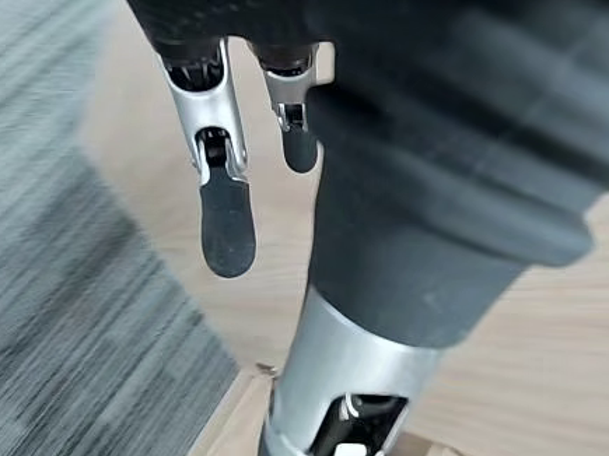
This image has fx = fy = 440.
Pick the nearer of point (x=62, y=280) and point (x=165, y=32).
Of the two, point (x=62, y=280) and point (x=165, y=32), the one nearest the camera is point (x=165, y=32).
What depth would a depth sensor at the camera report for point (x=381, y=348)?
The estimated depth of point (x=381, y=348) from the camera is 6.1 centimetres.
Of the two, point (x=188, y=2) and point (x=389, y=335), which is closest to the camera?
Looking at point (x=188, y=2) and point (x=389, y=335), what sits nearer the lens is point (x=389, y=335).
Depth estimate for point (x=373, y=328), please.
The depth of point (x=373, y=328) is 6.0 centimetres.
